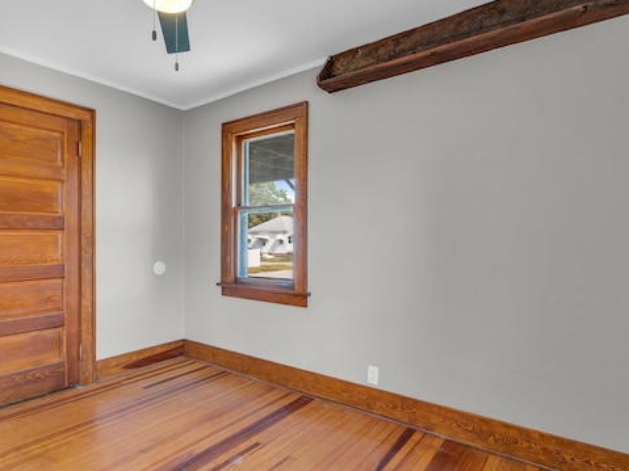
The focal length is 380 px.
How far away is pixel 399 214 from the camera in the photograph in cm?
279

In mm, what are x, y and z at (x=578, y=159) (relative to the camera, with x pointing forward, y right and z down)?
(2260, 1437, -417)

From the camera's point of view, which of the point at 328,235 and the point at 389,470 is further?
the point at 328,235

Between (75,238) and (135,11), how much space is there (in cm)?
191

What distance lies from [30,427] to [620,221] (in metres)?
3.80

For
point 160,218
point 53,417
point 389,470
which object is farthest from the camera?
point 160,218

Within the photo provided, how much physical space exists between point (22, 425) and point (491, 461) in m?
3.05

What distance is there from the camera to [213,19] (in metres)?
2.44

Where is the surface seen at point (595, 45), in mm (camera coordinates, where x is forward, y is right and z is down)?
(2227, 1496, -1022)

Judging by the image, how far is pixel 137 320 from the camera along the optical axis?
3634 mm

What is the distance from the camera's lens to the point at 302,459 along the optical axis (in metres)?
2.26

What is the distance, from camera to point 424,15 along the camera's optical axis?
253cm

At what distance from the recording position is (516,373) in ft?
7.89

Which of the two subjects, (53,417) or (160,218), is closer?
(53,417)

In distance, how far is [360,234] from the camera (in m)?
2.96

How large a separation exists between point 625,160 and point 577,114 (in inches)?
13.5

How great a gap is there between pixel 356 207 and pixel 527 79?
130 centimetres

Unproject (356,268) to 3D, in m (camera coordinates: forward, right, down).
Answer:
(2.97, 0.31, 0.25)

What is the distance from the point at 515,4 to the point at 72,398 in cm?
411

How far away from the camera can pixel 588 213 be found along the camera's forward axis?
2230mm

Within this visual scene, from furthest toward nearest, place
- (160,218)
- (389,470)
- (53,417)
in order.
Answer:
1. (160,218)
2. (53,417)
3. (389,470)

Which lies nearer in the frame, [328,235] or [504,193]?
[504,193]

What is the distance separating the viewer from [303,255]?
3.22m
